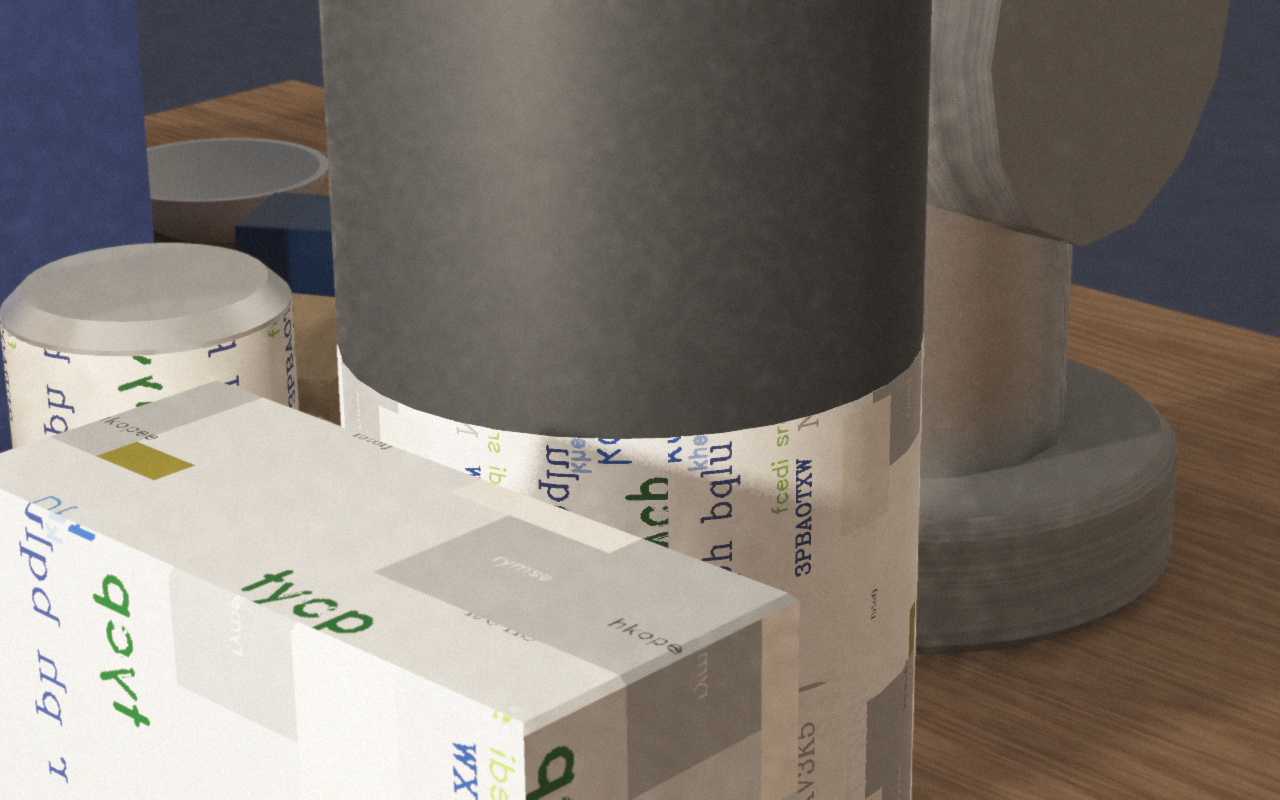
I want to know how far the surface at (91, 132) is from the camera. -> 72.9 cm
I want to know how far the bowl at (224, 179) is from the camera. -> 100.7 cm
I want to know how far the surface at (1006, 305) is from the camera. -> 66.3 cm
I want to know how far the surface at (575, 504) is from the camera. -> 38.3 cm
